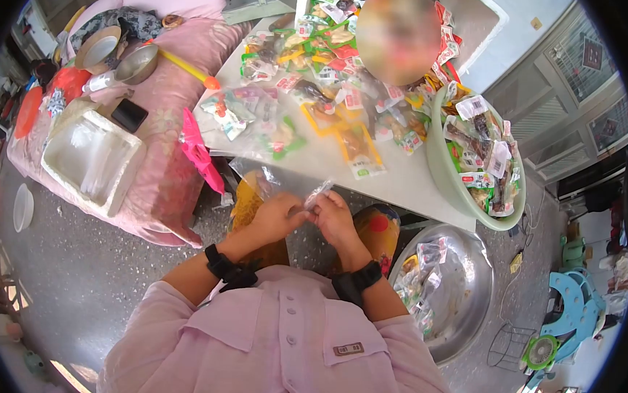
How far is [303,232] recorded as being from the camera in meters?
0.903

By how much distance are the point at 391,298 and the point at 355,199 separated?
0.618 meters

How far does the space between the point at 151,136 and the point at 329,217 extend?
1.640 ft

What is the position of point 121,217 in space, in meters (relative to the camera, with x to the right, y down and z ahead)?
(-0.497, 0.052, 0.410)

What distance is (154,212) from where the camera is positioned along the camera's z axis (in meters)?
0.452

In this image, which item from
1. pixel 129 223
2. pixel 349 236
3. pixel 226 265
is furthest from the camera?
pixel 129 223

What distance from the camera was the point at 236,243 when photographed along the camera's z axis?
34.1 centimetres

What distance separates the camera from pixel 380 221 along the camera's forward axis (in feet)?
1.591

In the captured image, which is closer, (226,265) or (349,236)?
(226,265)

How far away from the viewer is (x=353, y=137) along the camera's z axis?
48.5cm

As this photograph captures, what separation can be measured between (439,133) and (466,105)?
0.377 ft

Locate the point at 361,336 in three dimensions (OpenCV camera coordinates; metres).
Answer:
(0.062, 0.174, 0.232)

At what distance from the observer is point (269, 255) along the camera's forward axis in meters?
0.449

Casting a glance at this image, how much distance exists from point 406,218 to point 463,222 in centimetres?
20.9

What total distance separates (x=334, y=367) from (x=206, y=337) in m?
0.146

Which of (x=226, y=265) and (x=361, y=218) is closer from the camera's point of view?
(x=226, y=265)

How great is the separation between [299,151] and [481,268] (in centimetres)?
105.3

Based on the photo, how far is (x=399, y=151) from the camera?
492 millimetres

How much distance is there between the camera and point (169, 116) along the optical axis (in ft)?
1.607

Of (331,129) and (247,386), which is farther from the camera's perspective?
(331,129)

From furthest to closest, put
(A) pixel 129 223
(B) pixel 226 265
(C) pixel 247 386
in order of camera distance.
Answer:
(A) pixel 129 223 → (B) pixel 226 265 → (C) pixel 247 386

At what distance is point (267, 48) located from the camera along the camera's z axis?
0.488m

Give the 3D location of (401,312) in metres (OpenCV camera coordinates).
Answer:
(0.169, 0.217, 0.355)
